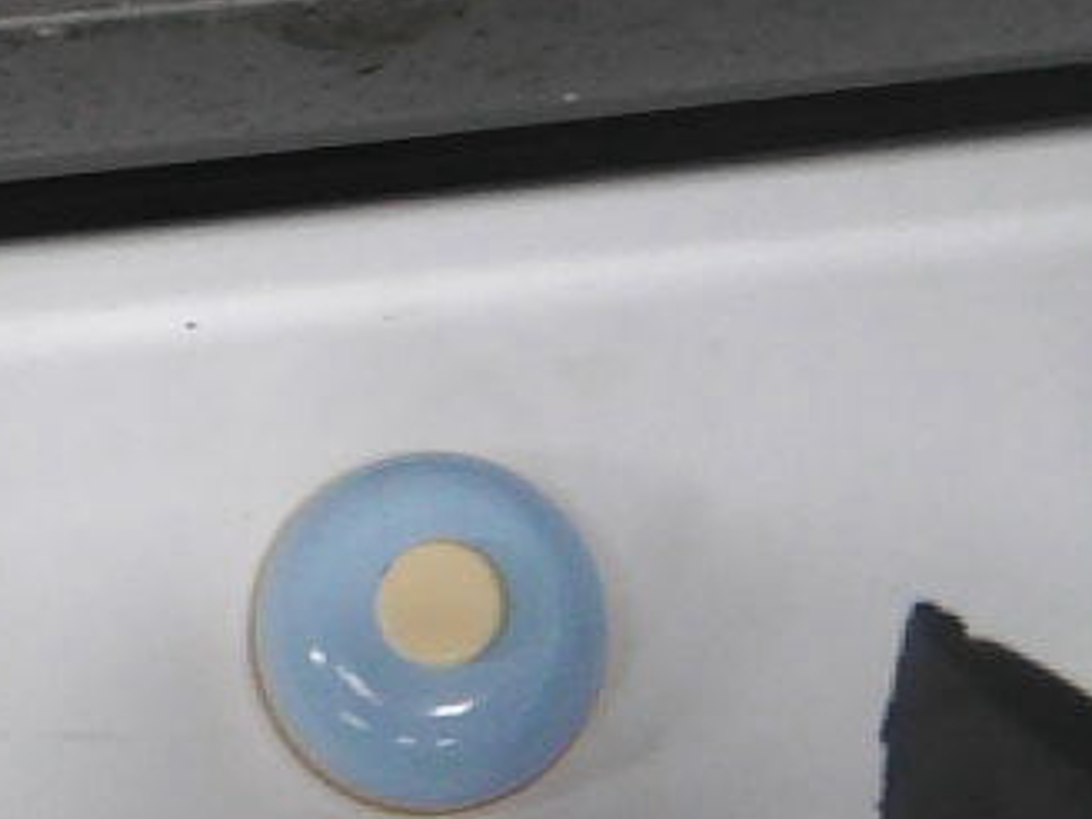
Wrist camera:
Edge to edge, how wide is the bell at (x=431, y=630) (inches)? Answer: Something like 2in.
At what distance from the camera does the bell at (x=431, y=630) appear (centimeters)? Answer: The bell at (x=431, y=630) sits about 25cm away.
